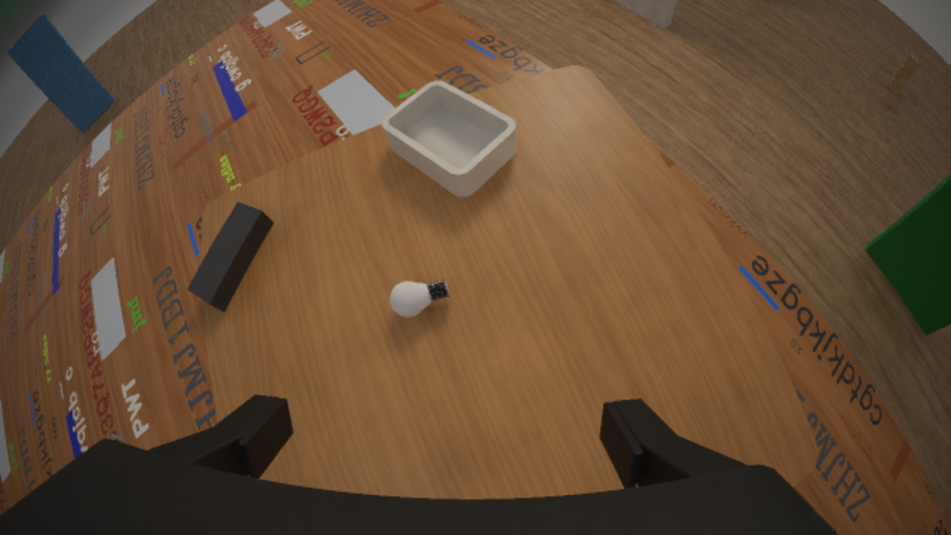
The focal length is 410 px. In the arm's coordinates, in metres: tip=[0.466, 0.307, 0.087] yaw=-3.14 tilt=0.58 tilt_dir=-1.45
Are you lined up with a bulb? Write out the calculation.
Bulb: pixel (416, 296)
Going straight down, the gripper lands at: (484, 432)
Gap right in the picture ≈ -0.045 m
Gap up in the picture ≈ 0.091 m
Picture right, in the arm's axes = (cos(yaw), sin(yaw)) = (cos(-3.14), sin(-3.14)) = (-1.000, -0.002)
Picture up, in the arm's axes = (-sin(yaw), cos(yaw)) = (0.002, -1.000)
Move = gap right × picture right + gap up × picture up = -0.045 × (-1.000, -0.002) + 0.091 × (0.002, -1.000) = (0.045, -0.091) m
Goal = tip + move = (0.466, 0.307) + (0.045, -0.091) = (0.511, 0.216) m
Distance to move = √(0.045² + (-0.091)²) = 0.102 m
Lined up (within 0.02 m)? 0.102 ≥ 0.02, so no
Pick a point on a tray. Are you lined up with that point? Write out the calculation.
Tray: pixel (450, 137)
Going straight down, the gripper lands at: (484, 432)
Gap right in the picture ≈ -0.028 m
Gap up in the picture ≈ 0.251 m
Picture right, in the arm's axes = (cos(yaw), sin(yaw)) = (cos(-3.14), sin(-3.14)) = (-1.000, -0.002)
Picture up, in the arm's axes = (-sin(yaw), cos(yaw)) = (0.002, -1.000)
Move = gap right × picture right + gap up × picture up = -0.028 × (-1.000, -0.002) + 0.251 × (0.002, -1.000) = (0.029, -0.251) m
Goal = tip + move = (0.466, 0.307) + (0.029, -0.251) = (0.495, 0.056) m
Distance to move = √(0.029² + (-0.251)²) = 0.253 m
Lined up (within 0.02 m)? 0.253 ≥ 0.02, so no
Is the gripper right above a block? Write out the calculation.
Block: pixel (231, 256)
Going straight down, the gripper lands at: (484, 432)
Gap right in the picture ≈ -0.216 m
Gap up in the picture ≈ 0.131 m
Picture right, in the arm's axes = (cos(yaw), sin(yaw)) = (cos(-3.14), sin(-3.14)) = (-1.000, -0.002)
Picture up, in the arm's axes = (-sin(yaw), cos(yaw)) = (0.002, -1.000)
Move = gap right × picture right + gap up × picture up = -0.216 × (-1.000, -0.002) + 0.131 × (0.002, -1.000) = (0.216, -0.131) m
Goal = tip + move = (0.466, 0.307) + (0.216, -0.131) = (0.682, 0.176) m
Distance to move = √(0.216² + (-0.131)²) = 0.253 m
Lined up (within 0.02 m)? 0.253 ≥ 0.02, so no
